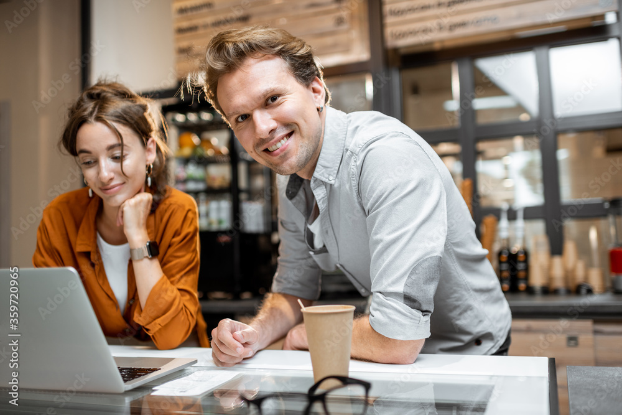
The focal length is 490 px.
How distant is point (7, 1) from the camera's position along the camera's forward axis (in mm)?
3049

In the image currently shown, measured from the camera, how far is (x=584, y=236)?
2.63 meters

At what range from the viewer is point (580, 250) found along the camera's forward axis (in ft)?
8.66

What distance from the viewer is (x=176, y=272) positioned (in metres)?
1.33

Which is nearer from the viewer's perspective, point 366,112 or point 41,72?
point 366,112

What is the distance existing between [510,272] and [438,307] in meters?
1.58

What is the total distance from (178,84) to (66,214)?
5.99 ft

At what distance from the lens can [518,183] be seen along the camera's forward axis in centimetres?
277

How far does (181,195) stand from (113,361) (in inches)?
32.2

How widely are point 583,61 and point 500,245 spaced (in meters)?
1.08

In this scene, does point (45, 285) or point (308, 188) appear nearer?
point (45, 285)

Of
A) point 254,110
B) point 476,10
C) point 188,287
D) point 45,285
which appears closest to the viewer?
point 45,285

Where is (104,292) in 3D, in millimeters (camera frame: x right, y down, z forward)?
(-576, 237, 1371)

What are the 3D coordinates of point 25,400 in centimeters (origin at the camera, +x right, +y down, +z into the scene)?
(-43, 29, 74)

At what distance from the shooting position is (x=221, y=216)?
2859 millimetres

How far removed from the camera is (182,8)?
314 centimetres

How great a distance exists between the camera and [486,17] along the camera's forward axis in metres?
2.54

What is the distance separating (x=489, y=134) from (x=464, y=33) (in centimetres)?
56

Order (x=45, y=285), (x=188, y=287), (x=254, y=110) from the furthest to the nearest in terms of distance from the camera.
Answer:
(x=188, y=287) → (x=254, y=110) → (x=45, y=285)

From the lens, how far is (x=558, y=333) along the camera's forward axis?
81.1 inches

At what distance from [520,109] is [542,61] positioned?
0.27m

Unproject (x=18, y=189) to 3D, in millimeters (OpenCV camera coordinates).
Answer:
(-1770, -109, 2979)

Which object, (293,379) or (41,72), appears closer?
(293,379)
